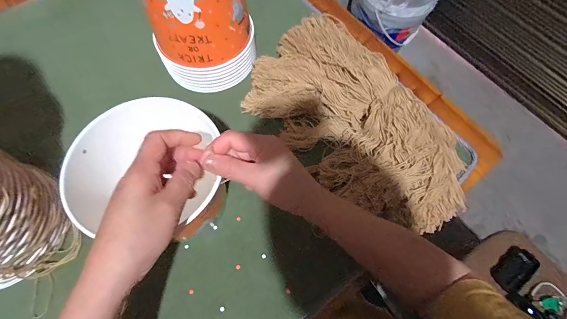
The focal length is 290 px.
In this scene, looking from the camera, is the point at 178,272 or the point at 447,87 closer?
the point at 178,272

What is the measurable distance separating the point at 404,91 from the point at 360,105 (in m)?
0.065

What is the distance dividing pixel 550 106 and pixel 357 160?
1.422 meters

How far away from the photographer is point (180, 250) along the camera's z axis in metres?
0.397

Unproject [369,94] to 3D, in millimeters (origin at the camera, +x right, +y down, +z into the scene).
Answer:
(128, -97, 425)

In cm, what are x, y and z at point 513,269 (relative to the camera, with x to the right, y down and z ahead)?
(55.0, 26.4, 68.3)

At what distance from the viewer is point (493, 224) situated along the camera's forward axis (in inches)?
45.05

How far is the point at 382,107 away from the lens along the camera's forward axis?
16.49 inches

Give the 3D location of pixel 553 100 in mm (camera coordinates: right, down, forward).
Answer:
(1196, -261, 1263)

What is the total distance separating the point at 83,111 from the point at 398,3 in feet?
3.602

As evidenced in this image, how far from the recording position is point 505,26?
47.67 inches

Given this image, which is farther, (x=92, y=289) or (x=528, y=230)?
(x=528, y=230)

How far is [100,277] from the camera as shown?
0.206m

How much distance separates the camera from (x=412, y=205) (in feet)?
1.303

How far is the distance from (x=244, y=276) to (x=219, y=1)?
36.8cm

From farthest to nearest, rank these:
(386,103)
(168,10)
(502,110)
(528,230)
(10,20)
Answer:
(502,110)
(528,230)
(10,20)
(386,103)
(168,10)

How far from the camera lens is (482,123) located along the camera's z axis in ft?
4.448

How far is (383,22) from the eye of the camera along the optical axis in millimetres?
1154

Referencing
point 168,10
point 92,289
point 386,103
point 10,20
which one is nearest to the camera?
point 92,289

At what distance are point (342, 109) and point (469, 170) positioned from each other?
218mm

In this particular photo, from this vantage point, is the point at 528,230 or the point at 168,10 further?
the point at 528,230

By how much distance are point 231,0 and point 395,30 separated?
100.9cm

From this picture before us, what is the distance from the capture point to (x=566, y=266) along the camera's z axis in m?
1.075
